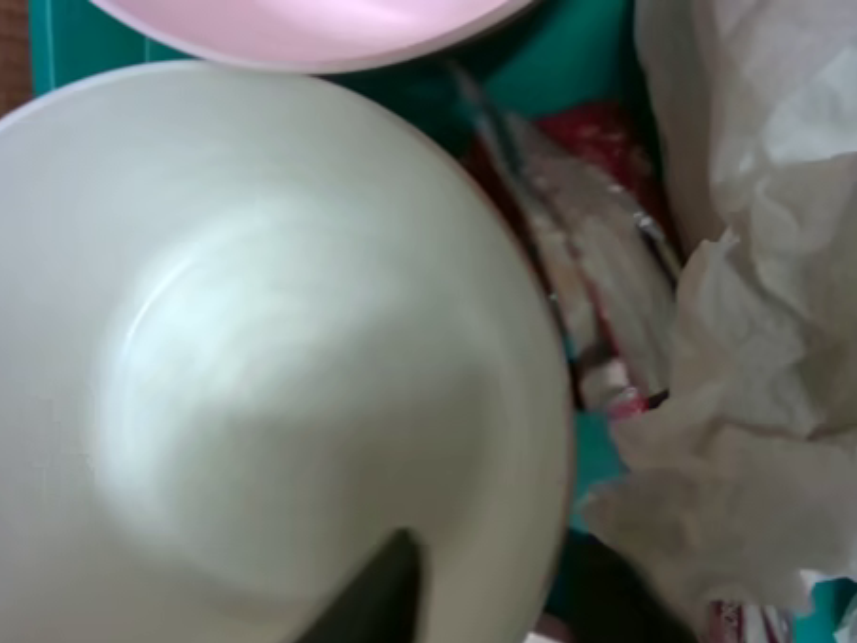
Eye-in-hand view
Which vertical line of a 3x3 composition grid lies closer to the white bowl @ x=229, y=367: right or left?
Left

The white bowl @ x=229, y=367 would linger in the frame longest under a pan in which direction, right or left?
Left

